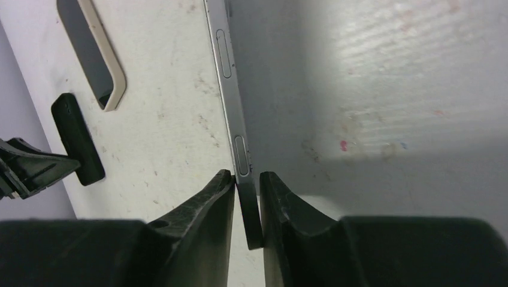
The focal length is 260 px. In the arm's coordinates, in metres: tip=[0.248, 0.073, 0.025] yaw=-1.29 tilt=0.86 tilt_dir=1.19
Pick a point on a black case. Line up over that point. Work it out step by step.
Black case: at (71, 125)
Where the gripper would land: (269, 162)
Error right in the picture ≈ -0.399 m
Error up in the picture ≈ -0.062 m (measured in the arm's xy plane; from this camera angle, the point appears above the landing spot)
Picture right, in the arm's axes = (cos(yaw), sin(yaw)) = (cos(-1.29), sin(-1.29)) = (0.277, -0.961)
Picture up, in the arm's axes = (-sin(yaw), cos(yaw)) = (0.961, 0.277)
Move = error right · picture right + error up · picture up = -0.399 · (0.277, -0.961) + (-0.062) · (0.961, 0.277) = (-0.170, 0.366) m
Target = tip + move = (0.248, 0.073) + (-0.170, 0.366) = (0.078, 0.439) m
Length of the move = √((-0.170)² + 0.366²) = 0.404 m
Lined up before moving (within 0.02 m)? 0.404 ≥ 0.02, so no
